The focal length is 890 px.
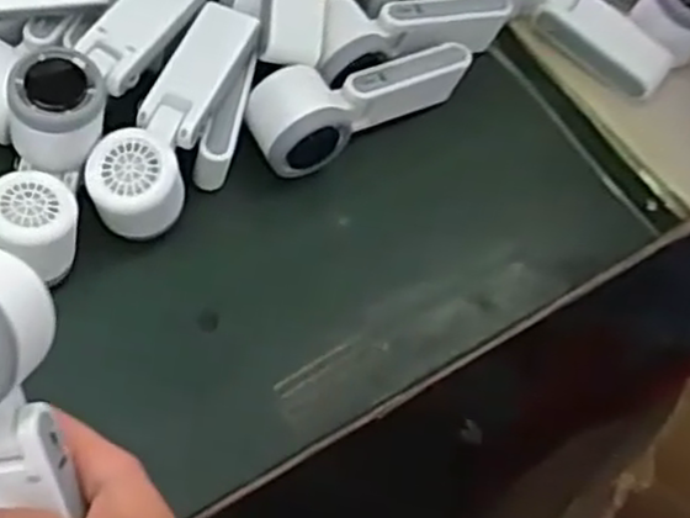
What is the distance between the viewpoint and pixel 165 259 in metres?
0.57

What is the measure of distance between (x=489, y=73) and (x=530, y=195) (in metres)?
0.11

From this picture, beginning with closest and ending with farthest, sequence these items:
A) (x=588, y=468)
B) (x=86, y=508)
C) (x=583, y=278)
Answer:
(x=86, y=508) → (x=583, y=278) → (x=588, y=468)

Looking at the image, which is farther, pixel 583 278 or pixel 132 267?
pixel 583 278

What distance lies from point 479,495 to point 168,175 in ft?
3.46

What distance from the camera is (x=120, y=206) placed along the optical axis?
0.54m

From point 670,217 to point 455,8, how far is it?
0.21m

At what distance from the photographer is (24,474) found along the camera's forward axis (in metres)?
0.33

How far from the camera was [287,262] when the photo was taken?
0.60 metres

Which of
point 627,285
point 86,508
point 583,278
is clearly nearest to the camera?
point 86,508

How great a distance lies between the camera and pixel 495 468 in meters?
1.43

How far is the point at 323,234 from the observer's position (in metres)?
0.62

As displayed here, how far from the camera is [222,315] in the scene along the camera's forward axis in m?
0.57

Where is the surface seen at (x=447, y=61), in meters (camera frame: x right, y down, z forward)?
(0.064, -0.136, 0.685)

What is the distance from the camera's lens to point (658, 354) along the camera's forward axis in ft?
3.34

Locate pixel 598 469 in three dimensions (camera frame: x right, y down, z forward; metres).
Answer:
(0.208, 0.184, 0.837)

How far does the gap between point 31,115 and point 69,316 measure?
0.426 feet

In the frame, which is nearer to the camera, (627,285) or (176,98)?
(176,98)

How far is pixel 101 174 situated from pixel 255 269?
0.389ft

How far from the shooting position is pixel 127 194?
537 millimetres

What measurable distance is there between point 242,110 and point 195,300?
0.13 m

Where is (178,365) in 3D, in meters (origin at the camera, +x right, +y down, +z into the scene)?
(-0.104, 0.066, 0.545)

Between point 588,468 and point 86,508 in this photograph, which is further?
point 588,468
